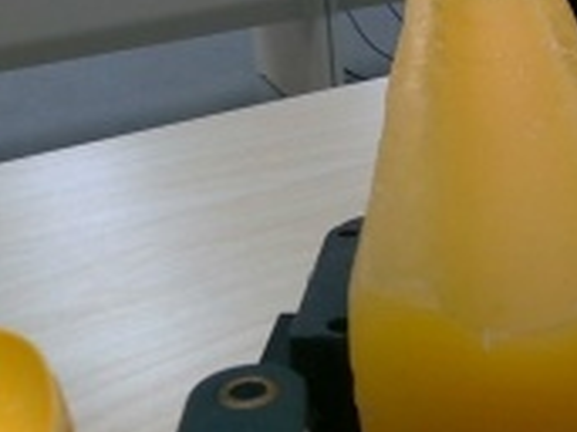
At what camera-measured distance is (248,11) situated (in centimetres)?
168.3

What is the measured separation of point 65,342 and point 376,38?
1718mm

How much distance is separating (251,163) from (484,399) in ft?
1.32

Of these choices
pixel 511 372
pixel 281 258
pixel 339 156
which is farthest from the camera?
pixel 339 156

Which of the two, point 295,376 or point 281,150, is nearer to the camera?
point 295,376

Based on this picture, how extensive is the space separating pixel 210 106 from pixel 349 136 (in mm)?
1735

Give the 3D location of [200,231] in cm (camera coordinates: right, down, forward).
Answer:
(-4.3, 0.8, 39.8)

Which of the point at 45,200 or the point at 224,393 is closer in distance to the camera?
the point at 224,393

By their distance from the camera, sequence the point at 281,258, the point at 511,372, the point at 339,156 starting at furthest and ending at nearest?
the point at 339,156, the point at 281,258, the point at 511,372

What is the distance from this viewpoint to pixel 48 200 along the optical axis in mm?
444

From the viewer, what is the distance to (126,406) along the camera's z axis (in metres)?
0.30

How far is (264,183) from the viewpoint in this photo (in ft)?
1.43

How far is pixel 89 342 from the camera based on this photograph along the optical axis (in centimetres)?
33.2

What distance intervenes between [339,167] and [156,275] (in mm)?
130

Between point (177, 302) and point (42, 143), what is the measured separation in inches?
72.07

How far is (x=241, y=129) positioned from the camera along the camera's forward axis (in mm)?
502

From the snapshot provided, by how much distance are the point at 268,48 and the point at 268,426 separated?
2.09m

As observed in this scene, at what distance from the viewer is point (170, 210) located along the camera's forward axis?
0.42 m

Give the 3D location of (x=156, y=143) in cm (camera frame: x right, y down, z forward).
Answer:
(-8.0, -4.6, 49.4)

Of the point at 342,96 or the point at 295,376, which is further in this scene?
the point at 342,96

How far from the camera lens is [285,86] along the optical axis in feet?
6.84

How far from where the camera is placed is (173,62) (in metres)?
2.51

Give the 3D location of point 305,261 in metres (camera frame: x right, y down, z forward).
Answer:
(0.009, 0.022, 0.363)
